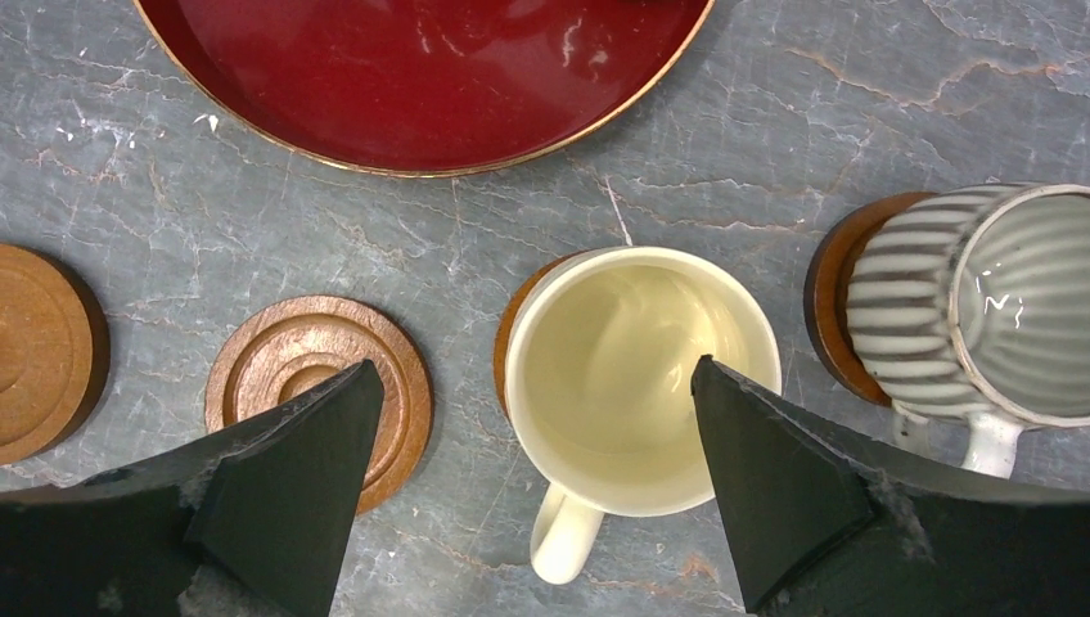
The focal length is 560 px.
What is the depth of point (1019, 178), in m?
0.285
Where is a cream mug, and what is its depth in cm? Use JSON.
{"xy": [642, 381], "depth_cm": 26.3}
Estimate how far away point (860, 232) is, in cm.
27.0
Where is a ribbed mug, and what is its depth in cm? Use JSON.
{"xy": [977, 302], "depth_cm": 26.8}
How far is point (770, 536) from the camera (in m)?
0.101
